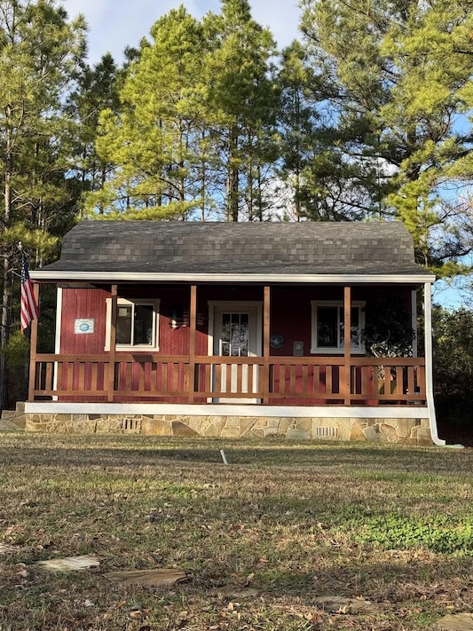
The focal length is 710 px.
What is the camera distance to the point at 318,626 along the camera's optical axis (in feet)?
10.0

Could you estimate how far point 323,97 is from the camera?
74.9 ft

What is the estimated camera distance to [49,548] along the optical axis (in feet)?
14.1

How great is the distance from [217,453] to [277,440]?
2.70 metres

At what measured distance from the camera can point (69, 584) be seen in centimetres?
361

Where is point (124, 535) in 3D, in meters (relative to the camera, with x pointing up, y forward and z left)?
(-1.42, 4.58, 0.72)

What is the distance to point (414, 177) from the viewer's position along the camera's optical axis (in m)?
20.8

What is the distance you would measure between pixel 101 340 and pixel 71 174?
1195cm

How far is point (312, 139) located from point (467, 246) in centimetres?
583

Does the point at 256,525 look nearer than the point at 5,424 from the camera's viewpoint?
Yes

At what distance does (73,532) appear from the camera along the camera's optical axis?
464cm

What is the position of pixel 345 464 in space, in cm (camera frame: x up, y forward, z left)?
(-179, 856, -131)

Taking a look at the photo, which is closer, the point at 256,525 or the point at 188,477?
the point at 256,525

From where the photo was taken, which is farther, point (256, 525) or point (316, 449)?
point (316, 449)

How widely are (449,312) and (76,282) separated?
10.8 metres

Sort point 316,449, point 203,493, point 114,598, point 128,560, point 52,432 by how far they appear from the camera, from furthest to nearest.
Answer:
point 52,432, point 316,449, point 203,493, point 128,560, point 114,598

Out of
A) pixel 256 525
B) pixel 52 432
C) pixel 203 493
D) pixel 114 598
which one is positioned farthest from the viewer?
pixel 52 432

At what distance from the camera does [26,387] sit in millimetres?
21554

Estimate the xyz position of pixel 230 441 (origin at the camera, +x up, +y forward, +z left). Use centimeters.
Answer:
(-207, 1167, 10)

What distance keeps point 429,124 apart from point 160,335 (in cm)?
1053

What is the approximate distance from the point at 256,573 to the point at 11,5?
1972 cm

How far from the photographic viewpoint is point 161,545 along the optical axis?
4.36 metres

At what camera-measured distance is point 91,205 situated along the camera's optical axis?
69.2 ft
